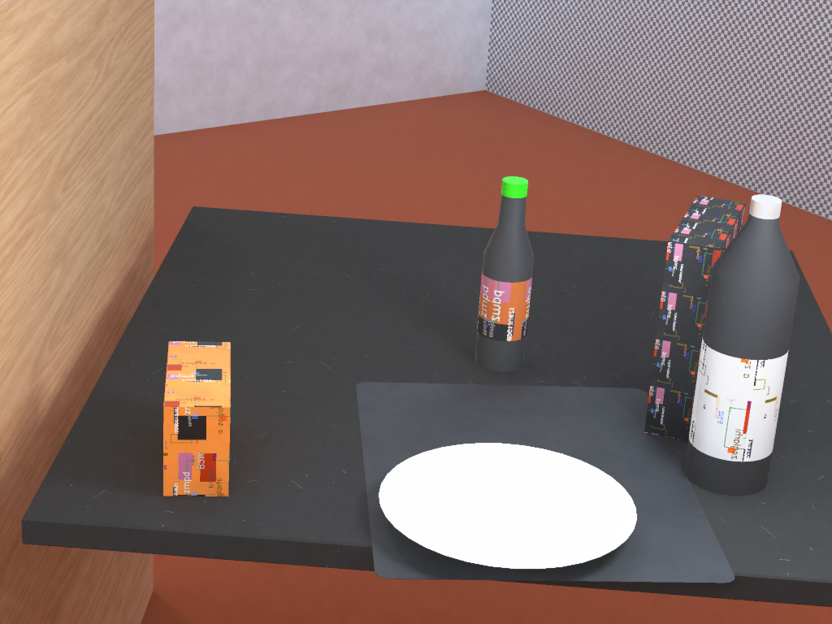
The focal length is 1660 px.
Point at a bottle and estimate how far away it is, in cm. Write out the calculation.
Pixel: (743, 357)
Edge pixels: (724, 494), (767, 195)
Size in the image = sqrt((767 - 724)**2 + (494 - 195)**2) = 302 px
Actual size ~ 31.8 cm
Depth = focal length * actual size / size in the image = 1660 * 31.8 / 302 = 174.8 cm
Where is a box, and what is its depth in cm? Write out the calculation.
Pixel: (197, 419)
Edge pixels: (163, 418), (229, 418)
Size in the image = 229 - 163 = 66 px
Actual size ~ 6.4 cm
Depth = focal length * actual size / size in the image = 1660 * 6.4 / 66 = 161.0 cm
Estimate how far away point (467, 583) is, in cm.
283.5
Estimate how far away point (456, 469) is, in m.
1.727
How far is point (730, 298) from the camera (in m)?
1.664
